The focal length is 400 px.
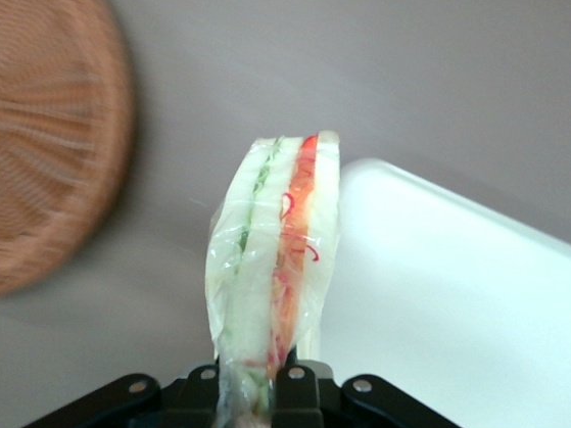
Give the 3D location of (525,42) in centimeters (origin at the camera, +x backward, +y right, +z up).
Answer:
(-31.3, 19.3, 13.8)

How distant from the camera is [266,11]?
0.316 meters

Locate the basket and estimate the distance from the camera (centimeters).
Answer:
(36, 119), 31.5 centimeters

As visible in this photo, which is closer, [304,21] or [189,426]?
[189,426]

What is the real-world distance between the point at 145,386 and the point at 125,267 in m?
0.252

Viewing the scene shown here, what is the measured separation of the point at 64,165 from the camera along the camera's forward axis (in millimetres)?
317

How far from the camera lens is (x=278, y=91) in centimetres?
32.3

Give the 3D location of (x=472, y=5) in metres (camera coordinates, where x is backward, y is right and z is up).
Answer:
(-0.311, 0.149, 0.166)

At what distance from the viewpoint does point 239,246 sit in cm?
13.9

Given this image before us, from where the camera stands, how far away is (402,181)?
32.5 centimetres

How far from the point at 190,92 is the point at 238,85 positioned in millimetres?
40

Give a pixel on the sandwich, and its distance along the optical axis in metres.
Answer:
[271, 262], 0.134 metres

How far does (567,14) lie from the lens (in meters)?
0.309

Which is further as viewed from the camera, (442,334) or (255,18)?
(442,334)

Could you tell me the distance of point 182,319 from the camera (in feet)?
1.136

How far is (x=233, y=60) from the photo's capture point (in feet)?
1.052

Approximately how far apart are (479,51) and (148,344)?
14.65 inches

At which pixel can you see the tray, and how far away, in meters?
[475, 302], 0.334 meters

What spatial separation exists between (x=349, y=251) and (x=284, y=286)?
21.0cm
